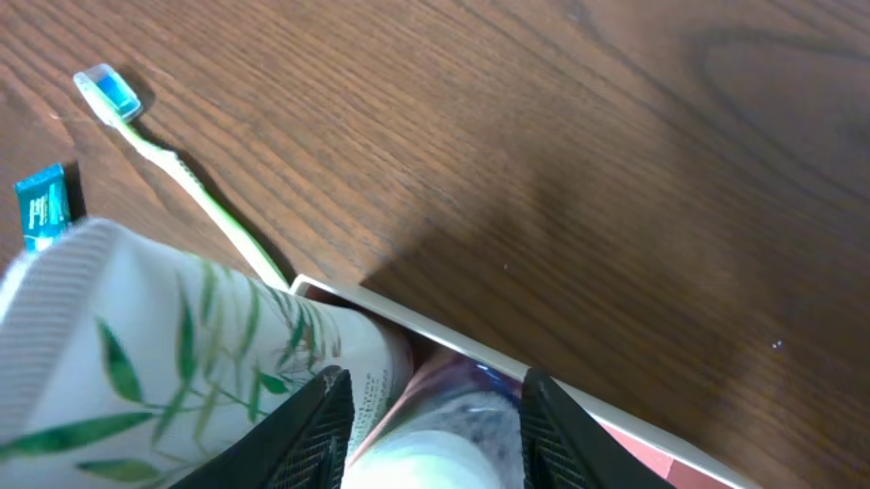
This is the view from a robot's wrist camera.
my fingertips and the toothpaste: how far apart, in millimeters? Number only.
288
